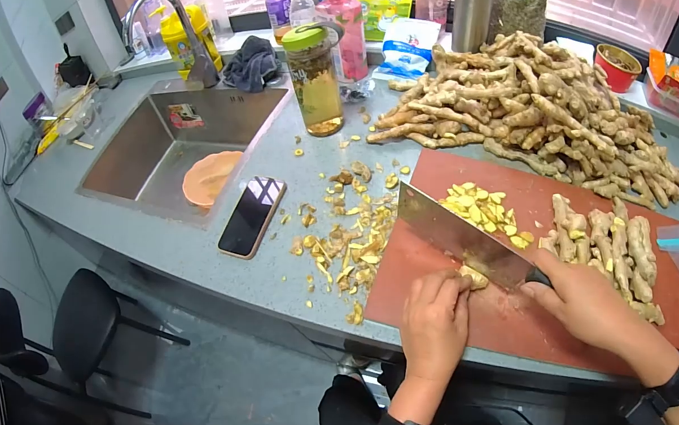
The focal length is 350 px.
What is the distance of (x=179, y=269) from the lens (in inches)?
21.80

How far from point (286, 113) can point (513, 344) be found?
23.86 inches

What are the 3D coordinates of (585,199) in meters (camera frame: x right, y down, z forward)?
(0.388, -0.030, 0.453)

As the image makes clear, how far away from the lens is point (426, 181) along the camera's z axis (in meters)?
0.54

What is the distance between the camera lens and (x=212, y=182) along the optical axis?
0.91 meters

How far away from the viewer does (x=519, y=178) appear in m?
0.50

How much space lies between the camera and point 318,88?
557mm

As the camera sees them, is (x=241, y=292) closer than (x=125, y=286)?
Yes

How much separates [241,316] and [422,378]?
43.35 inches

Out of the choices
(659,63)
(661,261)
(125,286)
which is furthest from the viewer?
(125,286)

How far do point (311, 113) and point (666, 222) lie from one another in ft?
2.18

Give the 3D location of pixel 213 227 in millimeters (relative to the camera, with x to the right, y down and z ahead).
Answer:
(-220, 20, 574)

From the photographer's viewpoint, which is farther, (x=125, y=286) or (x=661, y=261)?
(x=125, y=286)

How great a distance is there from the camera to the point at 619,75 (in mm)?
520

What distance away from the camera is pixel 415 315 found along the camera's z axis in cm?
36.7

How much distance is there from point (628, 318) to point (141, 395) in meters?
1.75

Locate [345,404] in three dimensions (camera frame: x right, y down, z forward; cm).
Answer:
(-0.4, 37.3, 60.8)

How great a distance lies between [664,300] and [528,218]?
26.3 cm

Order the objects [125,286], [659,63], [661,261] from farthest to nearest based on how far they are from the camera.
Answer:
[125,286] > [659,63] > [661,261]

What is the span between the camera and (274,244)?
53.0 cm

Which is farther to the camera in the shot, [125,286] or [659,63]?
[125,286]

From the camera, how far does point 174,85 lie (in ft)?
3.04

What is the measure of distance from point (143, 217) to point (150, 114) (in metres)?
0.52
